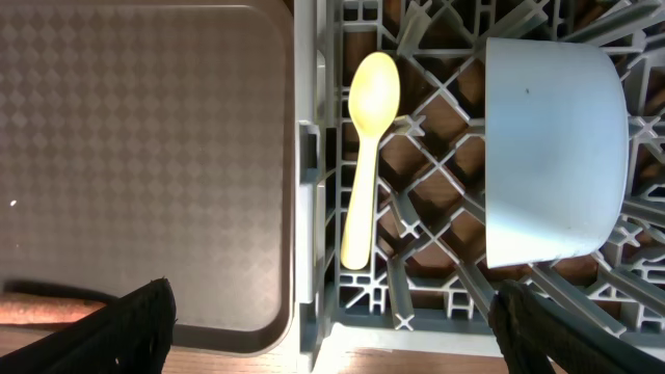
left or right for the smooth yellow spoon @ 366,156
Answer:
right
How much approach distance remains between the fingertips and the smooth yellow spoon @ 366,156 (m)? No need to be exact.
Answer:
about 0.15m
